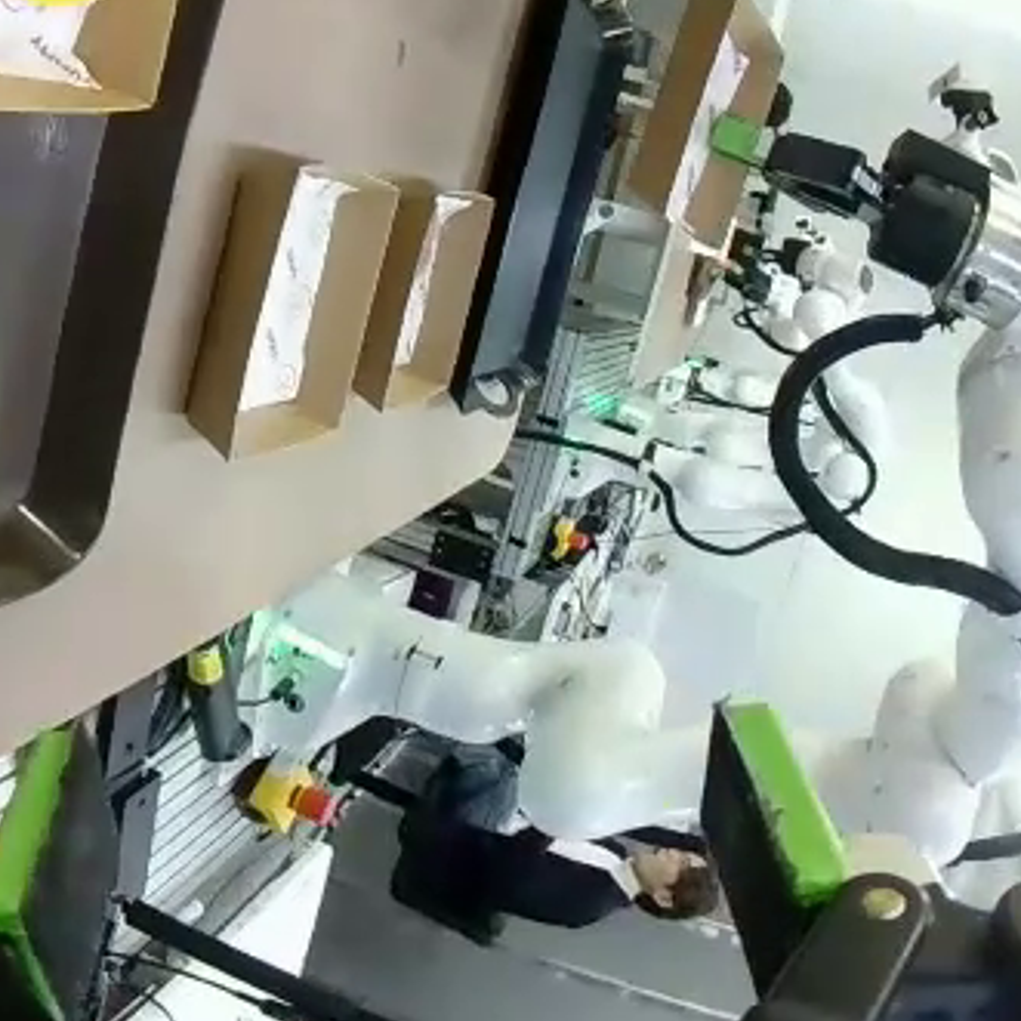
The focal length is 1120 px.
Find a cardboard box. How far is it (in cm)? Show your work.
Location: (384, 380)
Endpoints: (398, 405), (447, 195)
Span in pixels = sqrt((447 - 398)^2 + (405 - 195)^2) = 216 px
Real span: about 14.5 cm
Distance from the camera = focal length * real span / span in pixels = 1120 * 14.5 / 216 = 75.2 cm
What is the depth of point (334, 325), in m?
0.627
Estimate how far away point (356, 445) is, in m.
0.750
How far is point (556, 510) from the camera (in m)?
2.733
